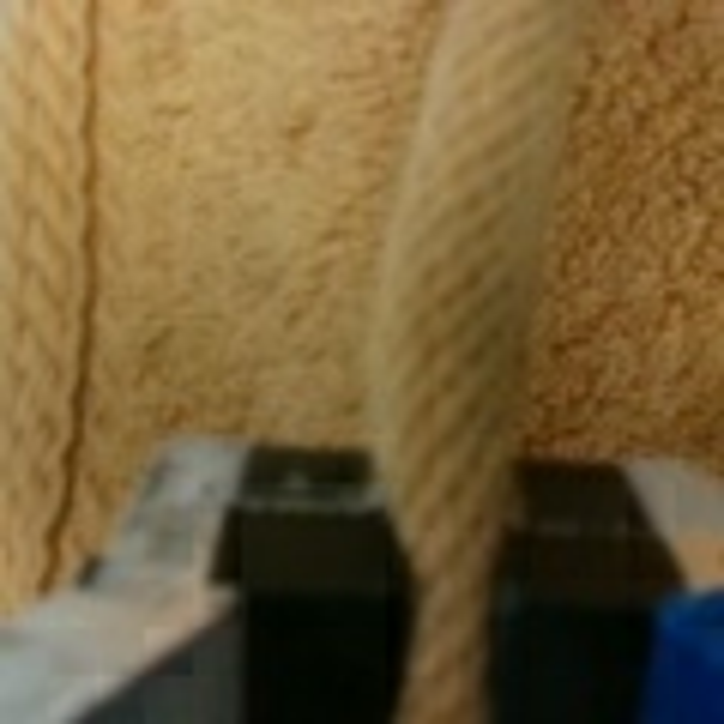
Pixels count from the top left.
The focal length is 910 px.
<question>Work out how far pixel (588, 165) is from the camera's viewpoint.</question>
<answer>98 mm</answer>
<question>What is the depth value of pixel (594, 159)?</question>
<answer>98 mm</answer>
